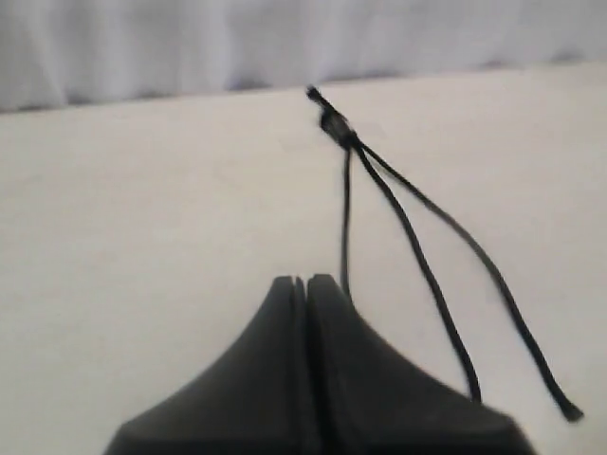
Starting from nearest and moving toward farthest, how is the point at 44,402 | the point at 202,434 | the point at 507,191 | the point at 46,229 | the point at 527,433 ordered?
the point at 202,434
the point at 44,402
the point at 527,433
the point at 46,229
the point at 507,191

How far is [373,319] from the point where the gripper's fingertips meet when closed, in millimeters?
303

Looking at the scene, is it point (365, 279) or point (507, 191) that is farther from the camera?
point (507, 191)

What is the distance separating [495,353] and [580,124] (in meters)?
0.453

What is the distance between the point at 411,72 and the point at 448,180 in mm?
261

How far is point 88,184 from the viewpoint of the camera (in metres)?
0.480

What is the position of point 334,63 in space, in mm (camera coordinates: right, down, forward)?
(47, -207, 680)

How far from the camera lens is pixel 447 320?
0.416m

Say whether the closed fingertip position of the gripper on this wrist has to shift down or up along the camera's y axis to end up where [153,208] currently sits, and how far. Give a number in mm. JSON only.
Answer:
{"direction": "up", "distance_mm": 30}

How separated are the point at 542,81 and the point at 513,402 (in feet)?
1.935

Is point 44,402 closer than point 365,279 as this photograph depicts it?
Yes

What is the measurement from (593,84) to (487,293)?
1.790 ft

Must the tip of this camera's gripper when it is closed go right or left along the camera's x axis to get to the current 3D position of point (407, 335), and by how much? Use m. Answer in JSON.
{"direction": "right", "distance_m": 0.089}

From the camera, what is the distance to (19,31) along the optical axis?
479 millimetres

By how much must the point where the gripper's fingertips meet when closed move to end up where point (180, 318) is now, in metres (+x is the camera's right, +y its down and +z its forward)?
(-0.102, 0.061, 0.266)

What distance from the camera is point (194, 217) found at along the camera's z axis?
467 millimetres

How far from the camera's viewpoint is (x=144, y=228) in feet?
1.471

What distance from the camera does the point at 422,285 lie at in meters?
0.442

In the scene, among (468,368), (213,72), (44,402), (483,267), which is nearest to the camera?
(44,402)

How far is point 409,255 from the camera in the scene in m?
0.467

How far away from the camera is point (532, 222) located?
52.6 cm

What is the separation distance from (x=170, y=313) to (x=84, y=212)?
0.474 ft

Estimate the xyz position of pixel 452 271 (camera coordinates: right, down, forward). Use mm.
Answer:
(148, 64, 459)

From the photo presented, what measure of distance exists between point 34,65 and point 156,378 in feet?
1.212

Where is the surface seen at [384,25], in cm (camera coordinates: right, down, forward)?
(11.7, -25.6, 66.4)

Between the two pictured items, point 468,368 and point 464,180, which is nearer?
point 468,368

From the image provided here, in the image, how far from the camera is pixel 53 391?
1.098 ft
